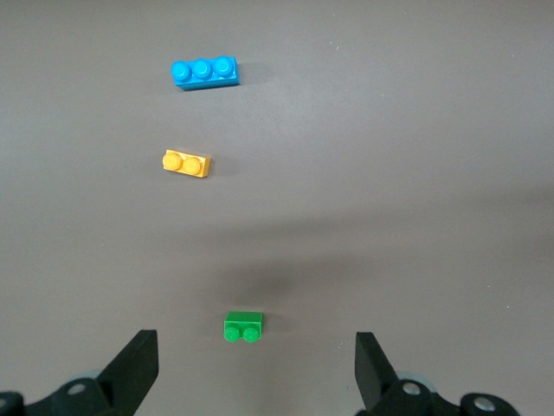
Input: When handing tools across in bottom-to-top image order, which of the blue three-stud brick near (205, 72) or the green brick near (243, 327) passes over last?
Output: the blue three-stud brick
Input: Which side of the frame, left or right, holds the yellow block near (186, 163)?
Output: left
